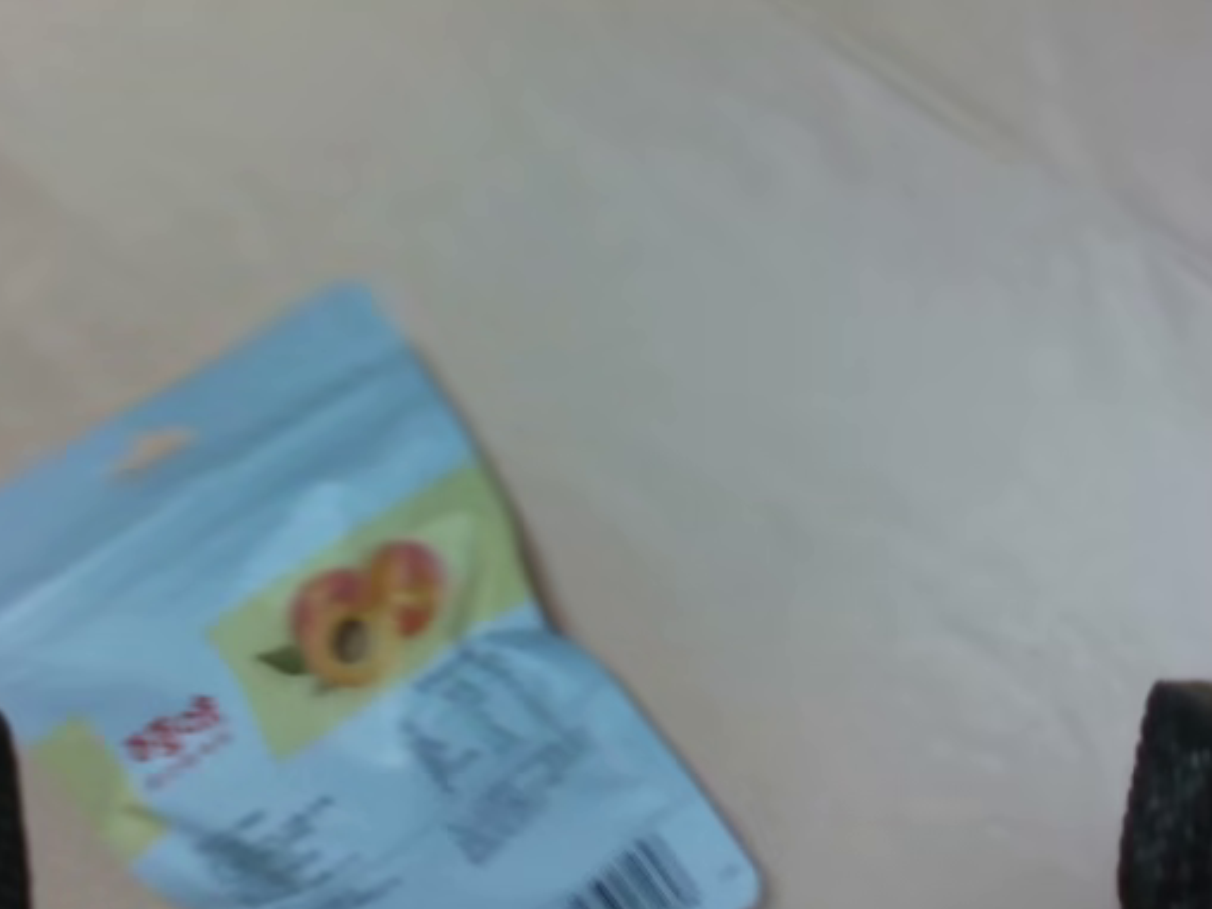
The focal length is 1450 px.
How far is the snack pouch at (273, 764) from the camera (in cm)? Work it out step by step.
True span ≈ 12.6 cm
Opposite edges: (127, 861), (530, 596)
Span in pixels = √((530 − 127)² + (861 − 596)²) = 482 px
Depth = focal length × true span ÷ span in pixels = 1450 × 12.6 ÷ 482 = 37.9 cm
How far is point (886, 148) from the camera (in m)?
0.41
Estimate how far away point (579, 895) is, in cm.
38.0
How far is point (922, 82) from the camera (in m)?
0.41
